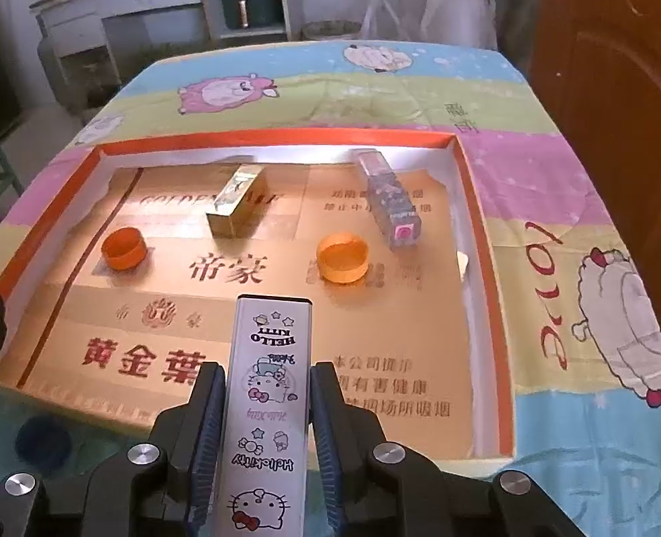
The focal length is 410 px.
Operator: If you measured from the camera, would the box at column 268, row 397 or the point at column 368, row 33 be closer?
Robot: box at column 268, row 397
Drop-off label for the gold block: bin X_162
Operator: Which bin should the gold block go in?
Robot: The gold block should go in bin X_162.
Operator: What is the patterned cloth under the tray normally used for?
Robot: It is normally used to cover and protect a table.
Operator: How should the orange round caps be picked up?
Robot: Grip each one gently by its sides so that it doesn't slip or get squashed.
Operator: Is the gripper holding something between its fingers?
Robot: Yes, the gripper is holding an object between its fingers.
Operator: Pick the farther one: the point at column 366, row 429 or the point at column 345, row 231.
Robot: point at column 345, row 231
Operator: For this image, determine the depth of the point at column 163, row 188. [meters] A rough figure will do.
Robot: 0.31
